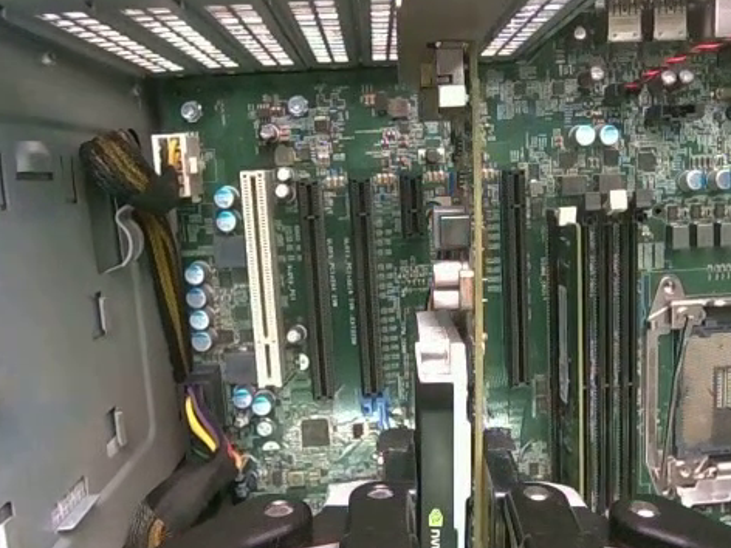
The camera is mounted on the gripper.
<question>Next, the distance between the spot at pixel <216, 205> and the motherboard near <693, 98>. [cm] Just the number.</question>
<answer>19.9</answer>
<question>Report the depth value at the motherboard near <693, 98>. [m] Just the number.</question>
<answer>0.238</answer>
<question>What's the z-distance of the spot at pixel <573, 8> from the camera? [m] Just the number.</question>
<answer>0.164</answer>
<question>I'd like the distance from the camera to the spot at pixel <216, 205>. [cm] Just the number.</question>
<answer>24.8</answer>
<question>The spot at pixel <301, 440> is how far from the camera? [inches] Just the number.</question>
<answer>10.4</answer>
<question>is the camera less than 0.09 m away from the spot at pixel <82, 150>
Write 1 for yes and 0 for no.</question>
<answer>0</answer>
